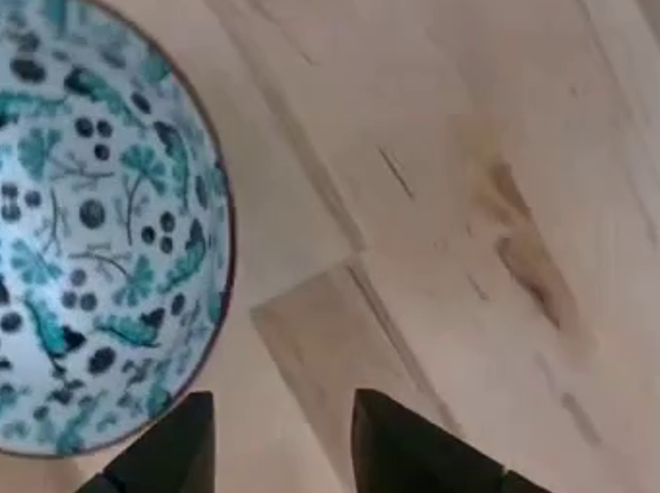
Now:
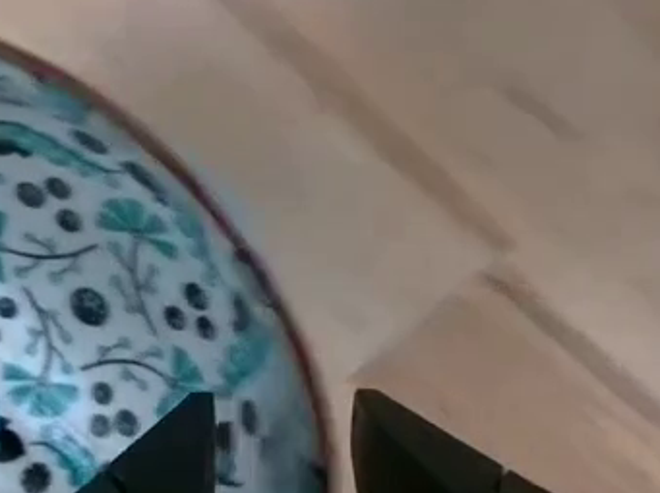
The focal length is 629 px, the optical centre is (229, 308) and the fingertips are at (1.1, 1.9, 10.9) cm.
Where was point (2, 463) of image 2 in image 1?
out of view
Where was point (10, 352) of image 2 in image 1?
[23, 231]
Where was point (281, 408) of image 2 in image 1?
[200, 304]
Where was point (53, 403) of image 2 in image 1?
[40, 276]
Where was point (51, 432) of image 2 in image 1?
[32, 294]
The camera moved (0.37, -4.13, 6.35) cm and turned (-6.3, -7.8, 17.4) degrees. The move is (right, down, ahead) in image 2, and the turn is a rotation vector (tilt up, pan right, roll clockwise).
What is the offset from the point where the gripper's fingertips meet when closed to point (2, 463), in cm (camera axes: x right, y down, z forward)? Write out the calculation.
In image 1: out of view, so can't triangulate
Depth ≈ 14.5 cm
Right of the camera = (x - centre x) · depth / focal length = (2 - 229) · 14.5 / 629 = -5.2 cm
Down from the camera = (y - centre y) · depth / focal length = (463 - 308) · 14.5 / 629 = 3.6 cm
From the fingertips = (right, down, depth) - fingertips = (-5.2, 3.6, 14.5) - (1.1, 1.9, 10.9) = (-6.3, 1.7, 3.6) cm
Between the fingers? no
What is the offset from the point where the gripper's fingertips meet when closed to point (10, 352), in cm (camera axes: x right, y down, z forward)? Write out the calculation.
In image 1: (23, 231)
Lens distortion: small
With the camera's turn undone = (23, 231) rotated by (6.3, 7.8, -17.4) degrees = (88, 216)
Parallax in y = 216 - 352 = -136 px
Pixels from centre = 216 - 308 = -92 px
Depth = (focal length · move down - pixels from centre · move ahead) / parallax = (629 · (-4.13) - (-92) · 6.35) / (-136) = (-2597.77 - (-584.2)) / (-136) = -2013.57 / (-136) = 14.8 cm
Right of the camera = (x - centre x) · depth / focal length = (10 - 229) · 14.8 / 629 = -5.2 cm
Down from the camera = (y - centre y) · depth / focal length = (352 - 308) · 14.8 / 629 = 1.0 cm
From the fingertips = (right, down, depth) - fingertips = (-5.2, 1.0, 14.8) - (1.1, 1.9, 10.9) = (-6.3, -0.9, 3.9) cm
Between the fingers? no
